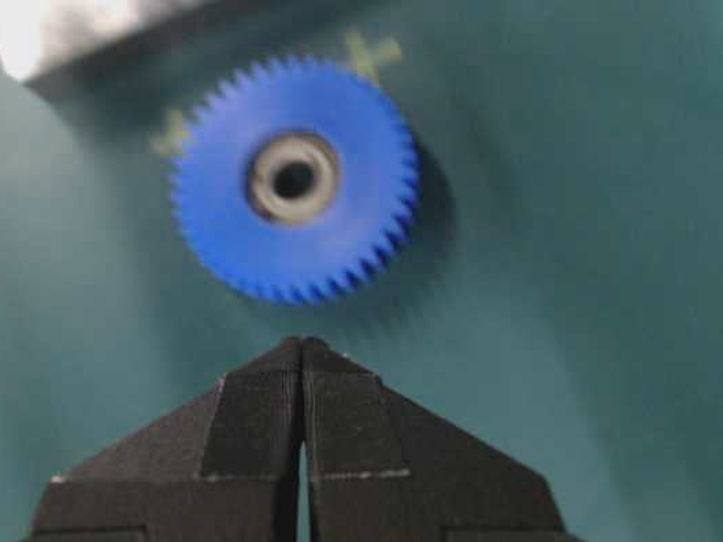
true width of the large gear @ (296, 170): 8.3 cm
the large gear @ (296, 170) camera distance: 30.3 cm
